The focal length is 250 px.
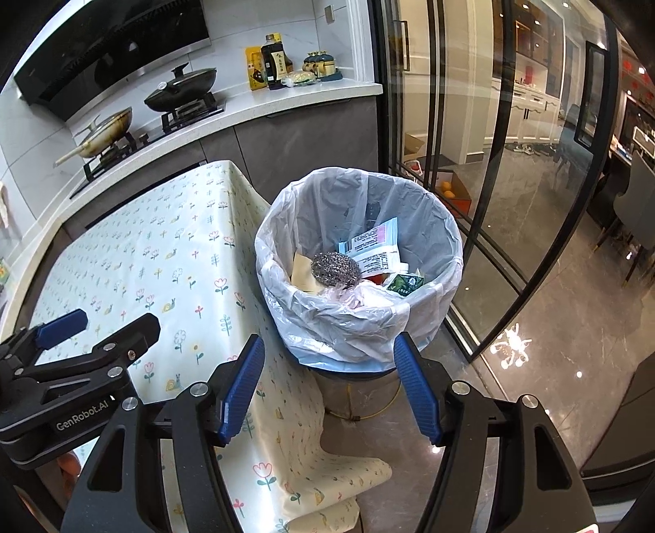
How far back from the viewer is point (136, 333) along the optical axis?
105 millimetres

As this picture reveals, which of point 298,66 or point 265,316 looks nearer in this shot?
point 265,316

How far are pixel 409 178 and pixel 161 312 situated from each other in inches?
36.80

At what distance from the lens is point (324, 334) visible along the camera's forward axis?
0.851ft

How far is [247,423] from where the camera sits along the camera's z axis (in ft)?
0.561

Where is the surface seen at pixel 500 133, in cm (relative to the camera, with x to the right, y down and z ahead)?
(39.6, -32.9, 42.0)

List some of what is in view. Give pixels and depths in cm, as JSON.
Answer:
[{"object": "green wrapper", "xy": [405, 282], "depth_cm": 35.8}, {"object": "steel wool scourer", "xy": [336, 269], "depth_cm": 37.2}, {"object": "white counter", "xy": [286, 100], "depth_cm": 65.5}]

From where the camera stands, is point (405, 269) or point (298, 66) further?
point (298, 66)

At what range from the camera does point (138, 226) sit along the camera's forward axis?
1.295ft

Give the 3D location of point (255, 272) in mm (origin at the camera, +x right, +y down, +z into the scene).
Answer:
(-106, -5, 355)

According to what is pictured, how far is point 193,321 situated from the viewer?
9.37 inches

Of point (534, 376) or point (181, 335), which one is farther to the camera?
point (534, 376)

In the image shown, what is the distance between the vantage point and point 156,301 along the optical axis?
0.261 m

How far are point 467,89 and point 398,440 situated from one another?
109.8 cm

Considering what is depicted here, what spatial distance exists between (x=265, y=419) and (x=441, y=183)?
82.4cm

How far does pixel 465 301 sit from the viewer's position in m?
0.861

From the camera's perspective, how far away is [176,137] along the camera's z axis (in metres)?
0.600

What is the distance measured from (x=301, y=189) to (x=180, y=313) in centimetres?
22.8
